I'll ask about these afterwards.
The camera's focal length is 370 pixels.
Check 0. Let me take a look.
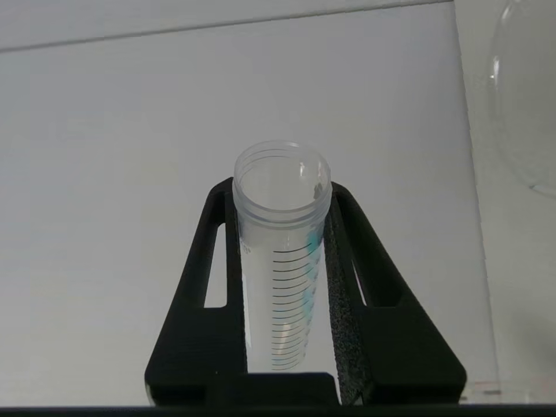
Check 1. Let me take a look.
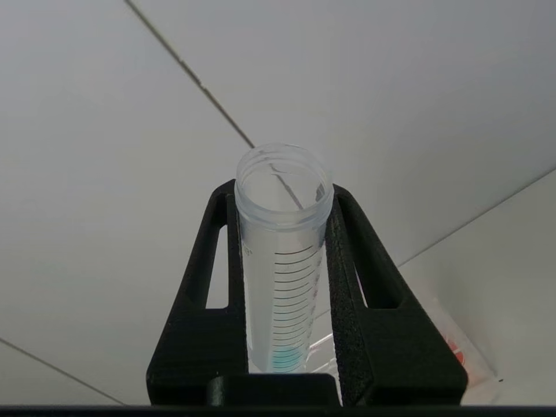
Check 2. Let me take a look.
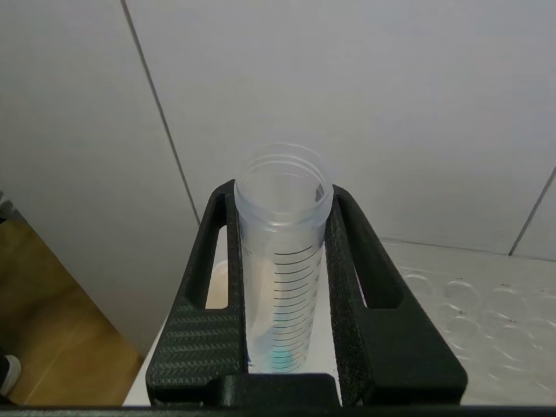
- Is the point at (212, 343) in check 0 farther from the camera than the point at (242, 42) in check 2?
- no
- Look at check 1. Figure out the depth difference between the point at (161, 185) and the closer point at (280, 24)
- around 0.054 meters
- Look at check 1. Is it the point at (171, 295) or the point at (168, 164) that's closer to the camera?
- the point at (168, 164)
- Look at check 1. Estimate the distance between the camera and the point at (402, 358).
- around 0.069 meters
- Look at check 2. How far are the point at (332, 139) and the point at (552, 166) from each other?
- around 0.204 meters
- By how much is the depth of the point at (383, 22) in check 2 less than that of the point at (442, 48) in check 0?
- 0.094 meters
